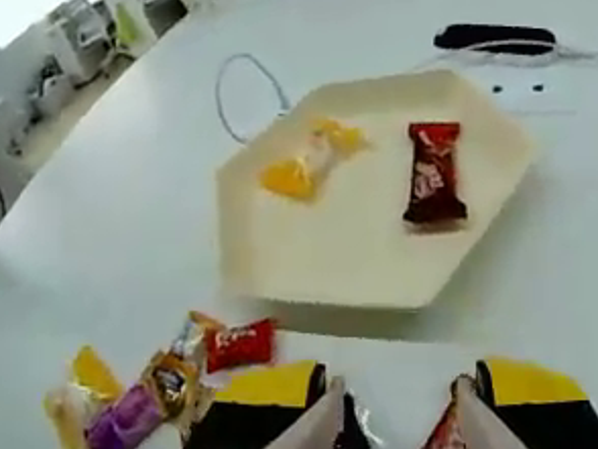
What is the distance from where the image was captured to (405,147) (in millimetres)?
293

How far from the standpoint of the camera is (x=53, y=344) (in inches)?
12.81

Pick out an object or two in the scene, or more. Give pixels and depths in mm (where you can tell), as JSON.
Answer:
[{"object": "yellow twisted-wrap candy", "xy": [306, 163], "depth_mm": 299}, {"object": "white cable", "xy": [497, 41]}, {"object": "dark red wrapped bar", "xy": [436, 169], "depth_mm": 250}]

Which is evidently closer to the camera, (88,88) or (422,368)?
(422,368)

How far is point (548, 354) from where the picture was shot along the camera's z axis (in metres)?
0.169

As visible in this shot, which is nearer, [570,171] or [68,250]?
[570,171]

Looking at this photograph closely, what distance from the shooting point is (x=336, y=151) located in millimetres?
307

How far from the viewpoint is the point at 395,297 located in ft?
0.730

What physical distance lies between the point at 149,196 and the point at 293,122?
0.560 ft

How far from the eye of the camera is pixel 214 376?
0.786 ft

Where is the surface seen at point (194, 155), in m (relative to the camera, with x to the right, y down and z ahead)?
(-0.107, -0.066, 0.421)

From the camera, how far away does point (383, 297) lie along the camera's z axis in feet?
0.742

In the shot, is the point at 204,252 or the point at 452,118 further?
the point at 204,252

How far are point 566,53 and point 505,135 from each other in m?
0.146

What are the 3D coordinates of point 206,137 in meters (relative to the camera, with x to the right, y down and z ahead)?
(-0.099, -0.088, 0.437)

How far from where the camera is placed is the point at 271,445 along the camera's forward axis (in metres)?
0.072

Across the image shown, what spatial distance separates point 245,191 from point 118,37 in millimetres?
4086

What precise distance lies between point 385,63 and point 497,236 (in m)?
0.240
